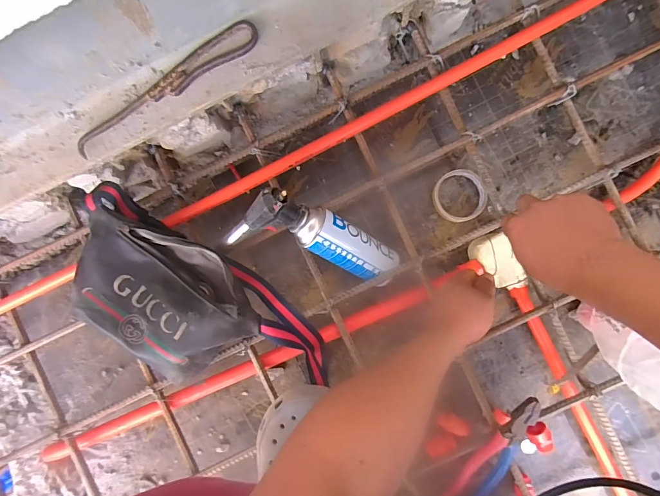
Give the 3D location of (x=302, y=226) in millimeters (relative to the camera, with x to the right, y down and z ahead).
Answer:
(-39, -31, 528)

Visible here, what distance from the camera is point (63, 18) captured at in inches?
13.84

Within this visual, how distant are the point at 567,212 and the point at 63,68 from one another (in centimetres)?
56.0

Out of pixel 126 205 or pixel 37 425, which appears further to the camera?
pixel 37 425

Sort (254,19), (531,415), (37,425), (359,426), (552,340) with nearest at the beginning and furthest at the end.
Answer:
(359,426)
(254,19)
(531,415)
(552,340)
(37,425)

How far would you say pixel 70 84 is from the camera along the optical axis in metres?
0.431

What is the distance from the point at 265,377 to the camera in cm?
60.6

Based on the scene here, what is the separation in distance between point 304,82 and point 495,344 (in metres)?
0.569

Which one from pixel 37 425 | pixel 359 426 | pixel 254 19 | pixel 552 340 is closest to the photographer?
pixel 359 426

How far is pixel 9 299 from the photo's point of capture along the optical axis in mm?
641

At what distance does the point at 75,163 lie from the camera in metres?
0.481

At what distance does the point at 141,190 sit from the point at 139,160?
0.060 meters

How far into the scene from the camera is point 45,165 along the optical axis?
1.584ft

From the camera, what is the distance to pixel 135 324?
1.768 feet

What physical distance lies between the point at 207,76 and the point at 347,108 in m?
0.221

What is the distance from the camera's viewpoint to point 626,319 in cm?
30.9

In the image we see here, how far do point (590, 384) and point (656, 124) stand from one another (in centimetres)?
45.6

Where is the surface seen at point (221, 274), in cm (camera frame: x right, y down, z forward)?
(-16.4, 3.9, 55.4)

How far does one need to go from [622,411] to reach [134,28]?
0.902m

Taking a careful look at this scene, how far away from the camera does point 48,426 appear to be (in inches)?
29.19

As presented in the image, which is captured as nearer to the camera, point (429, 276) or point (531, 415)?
point (531, 415)

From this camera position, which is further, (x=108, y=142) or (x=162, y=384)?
(x=162, y=384)

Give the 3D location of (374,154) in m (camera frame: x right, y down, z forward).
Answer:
(0.079, -0.169, 0.660)
